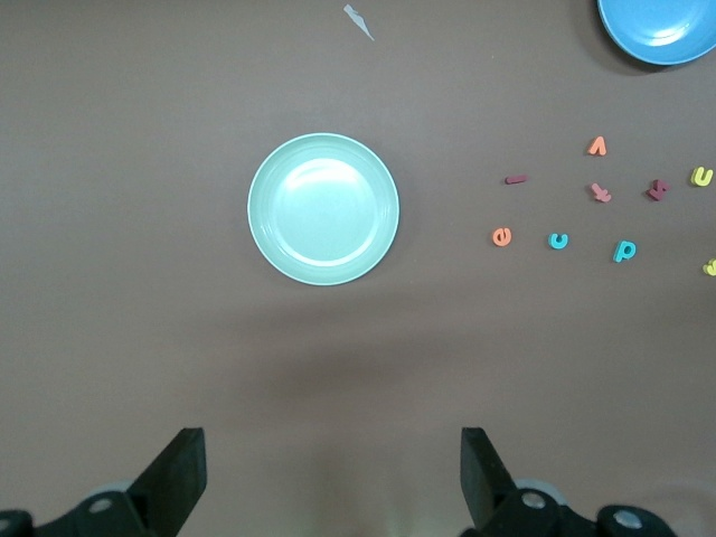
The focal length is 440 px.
What's the depth to the point at [110, 453] (inches)? Answer: 25.0 inches
Can you tell how far the point at [317, 77] is from the camera (inches)? Answer: 22.2 inches
What is the distance between the camera and the point at [347, 297] (inches)? Answer: 24.2 inches
